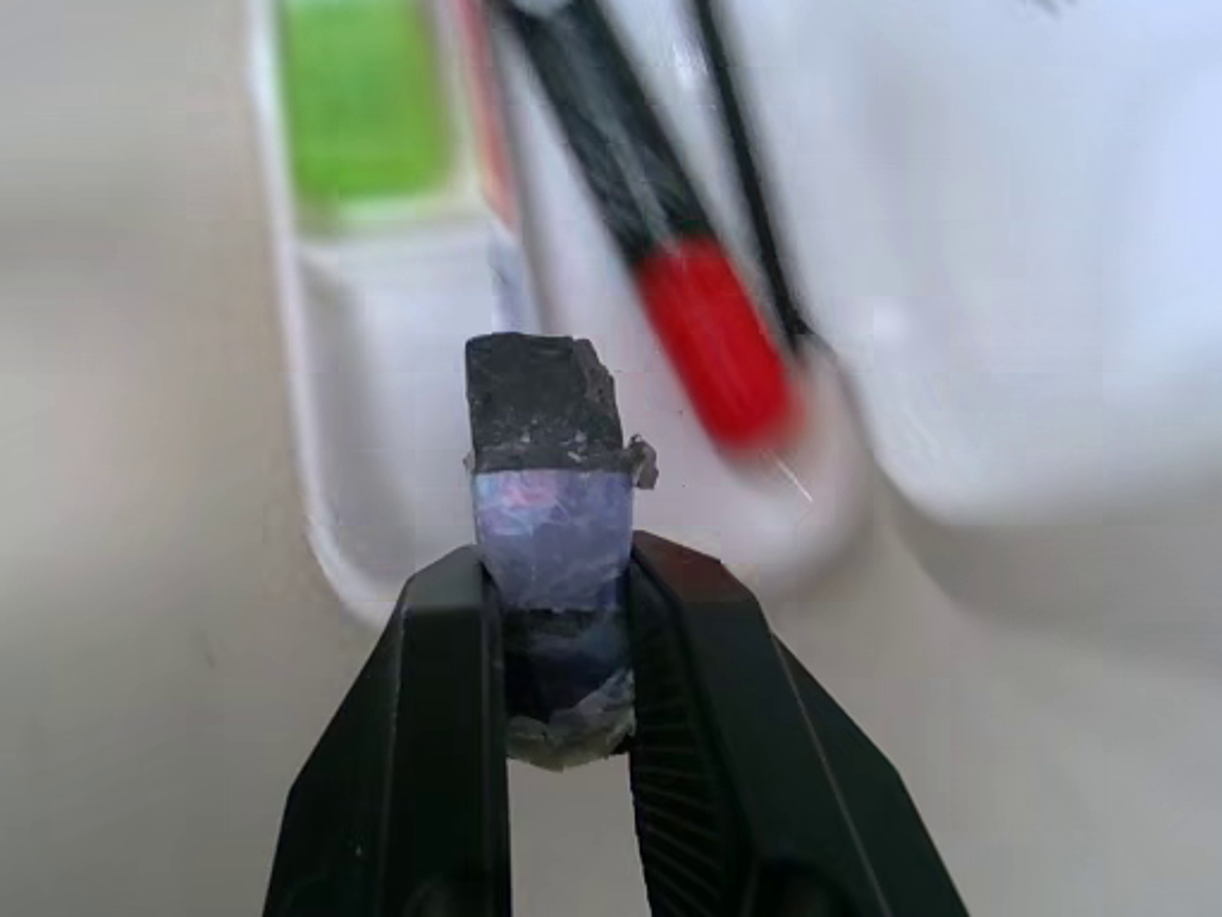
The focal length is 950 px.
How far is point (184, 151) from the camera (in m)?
0.164
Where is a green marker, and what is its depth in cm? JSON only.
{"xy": [361, 70], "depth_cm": 16.7}
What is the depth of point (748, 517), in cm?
15.1
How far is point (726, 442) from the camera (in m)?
0.150
